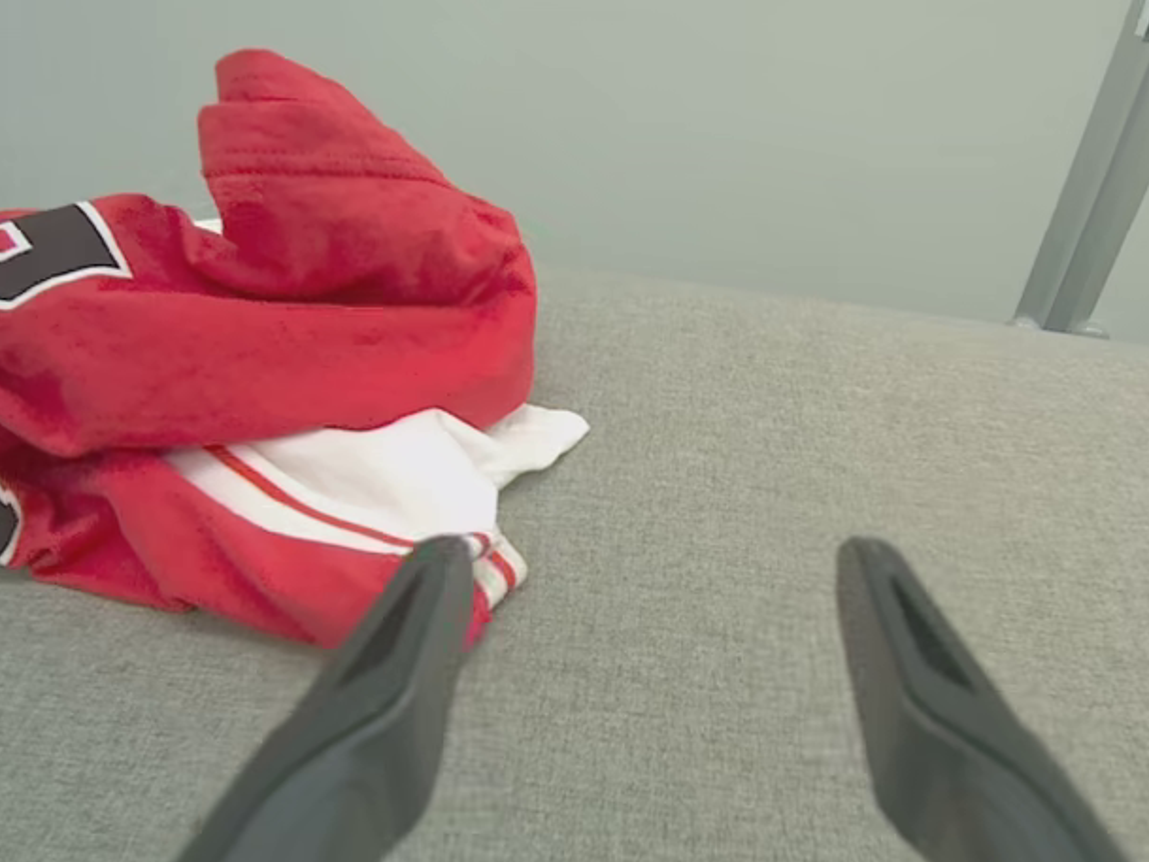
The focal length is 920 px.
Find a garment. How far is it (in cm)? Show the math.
Pixel: (183, 408)
Endpoints: (85, 588), (418, 154)
Size in pixels = √((418 - 85)² + (588 - 154)²) = 547 px
Real size ≈ 14.0 cm
Depth = focal length · real size / size in pixels = 920 · 14.0 / 547 = 23.5 cm
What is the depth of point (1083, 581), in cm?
26.3
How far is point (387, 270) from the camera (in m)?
0.25
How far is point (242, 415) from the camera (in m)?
0.23
